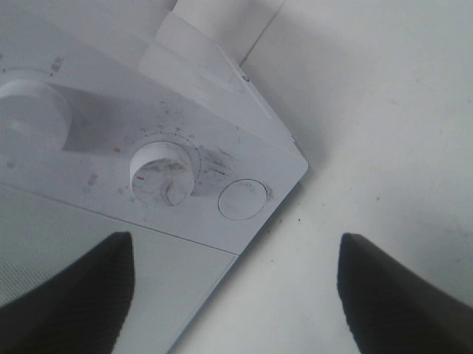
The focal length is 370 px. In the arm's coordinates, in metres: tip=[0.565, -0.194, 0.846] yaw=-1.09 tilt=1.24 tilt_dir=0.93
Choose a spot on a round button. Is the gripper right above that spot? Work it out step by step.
Round button: at (244, 198)
Where the gripper would land: (421, 318)
Offset right in the image ≈ -0.076 m
Offset up in the image ≈ 0.087 m
Image right, in the arm's axes = (cos(yaw), sin(yaw)) = (cos(-1.09), sin(-1.09)) = (0.462, -0.887)
Image up, in the arm's axes = (-sin(yaw), cos(yaw)) = (0.887, 0.462)
Move = offset right × image right + offset up × image up = -0.076 × (0.462, -0.887) + 0.087 × (0.887, 0.462) = (0.042, 0.108) m
Goal = tip + move = (0.565, -0.194) + (0.042, 0.108) = (0.607, -0.086) m
Distance to move = √(0.042² + 0.108²) = 0.116 m
Lined up (within 0.02 m)? 0.116 ≥ 0.02, so no
